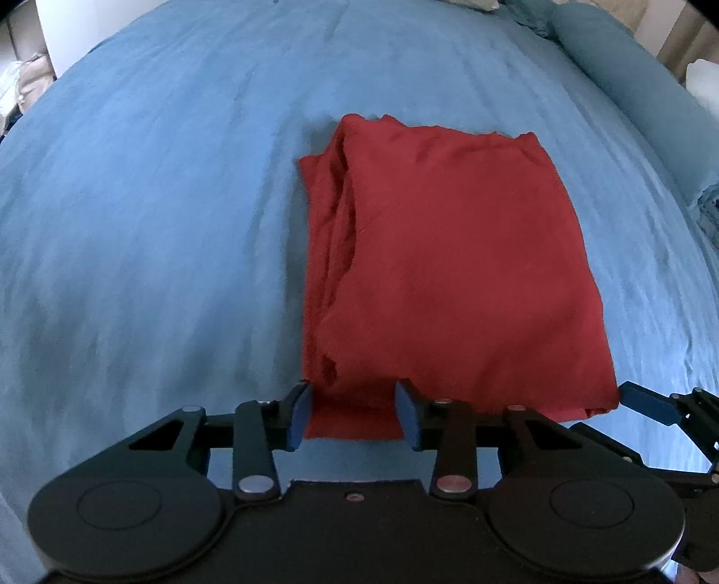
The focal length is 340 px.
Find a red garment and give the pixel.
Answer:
(449,269)

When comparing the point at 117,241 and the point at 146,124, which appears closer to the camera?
the point at 117,241

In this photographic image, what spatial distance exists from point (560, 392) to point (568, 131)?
1.411ft

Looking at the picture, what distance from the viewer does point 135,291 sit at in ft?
0.629

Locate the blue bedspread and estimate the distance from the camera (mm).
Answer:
(157, 224), 215 mm

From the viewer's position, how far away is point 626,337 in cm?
23.7

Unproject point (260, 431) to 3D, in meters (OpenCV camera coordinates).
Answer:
(-0.027, 0.032, 0.085)

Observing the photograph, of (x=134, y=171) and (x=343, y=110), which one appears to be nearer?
(x=134, y=171)

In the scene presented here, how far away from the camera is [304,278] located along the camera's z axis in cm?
21.5

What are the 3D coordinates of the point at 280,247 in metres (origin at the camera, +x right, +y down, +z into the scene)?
(-0.053, -0.044, 0.221)

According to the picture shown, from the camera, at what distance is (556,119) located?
38.7 centimetres

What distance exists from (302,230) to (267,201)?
0.127 ft

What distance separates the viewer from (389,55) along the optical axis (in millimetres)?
378

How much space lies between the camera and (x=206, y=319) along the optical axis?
19.3 cm

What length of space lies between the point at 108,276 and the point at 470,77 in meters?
0.511

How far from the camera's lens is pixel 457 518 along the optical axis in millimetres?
51

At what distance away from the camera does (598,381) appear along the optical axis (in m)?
0.174

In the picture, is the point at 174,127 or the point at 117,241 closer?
the point at 117,241

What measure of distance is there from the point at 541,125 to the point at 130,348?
0.524 meters
